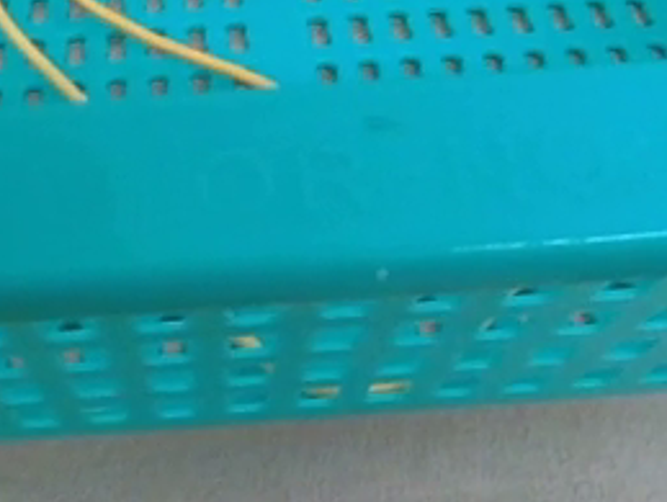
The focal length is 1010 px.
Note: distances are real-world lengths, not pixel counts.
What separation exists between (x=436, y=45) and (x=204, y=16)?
0.052 metres

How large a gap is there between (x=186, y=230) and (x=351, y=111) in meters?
0.014

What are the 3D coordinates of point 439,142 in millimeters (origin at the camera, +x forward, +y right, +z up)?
(69, 7, 7)

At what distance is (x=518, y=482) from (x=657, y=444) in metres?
0.025

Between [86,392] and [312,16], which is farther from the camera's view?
[312,16]

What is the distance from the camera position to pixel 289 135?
0.068m

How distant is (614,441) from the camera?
0.572 ft

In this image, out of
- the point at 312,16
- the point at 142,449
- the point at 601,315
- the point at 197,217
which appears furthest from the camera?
the point at 312,16

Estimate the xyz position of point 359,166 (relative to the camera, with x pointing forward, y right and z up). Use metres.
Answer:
(0.068, 0.002, 0.006)

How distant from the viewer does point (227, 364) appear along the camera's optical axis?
128 millimetres

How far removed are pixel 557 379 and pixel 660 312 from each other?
3.1cm

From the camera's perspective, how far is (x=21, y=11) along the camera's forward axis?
0.221 metres

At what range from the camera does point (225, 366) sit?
0.426ft

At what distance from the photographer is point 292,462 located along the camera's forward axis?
168mm

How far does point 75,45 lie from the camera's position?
0.719 feet

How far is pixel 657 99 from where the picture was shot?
7.2cm

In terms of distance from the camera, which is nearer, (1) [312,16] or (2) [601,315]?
(2) [601,315]

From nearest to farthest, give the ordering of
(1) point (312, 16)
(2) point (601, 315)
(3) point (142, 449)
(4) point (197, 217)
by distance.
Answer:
1. (4) point (197, 217)
2. (2) point (601, 315)
3. (3) point (142, 449)
4. (1) point (312, 16)

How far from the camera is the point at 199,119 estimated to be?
6.7cm

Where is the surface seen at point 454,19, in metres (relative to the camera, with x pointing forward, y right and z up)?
(0.228, 0.026, 0.051)

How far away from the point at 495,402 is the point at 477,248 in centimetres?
10.6
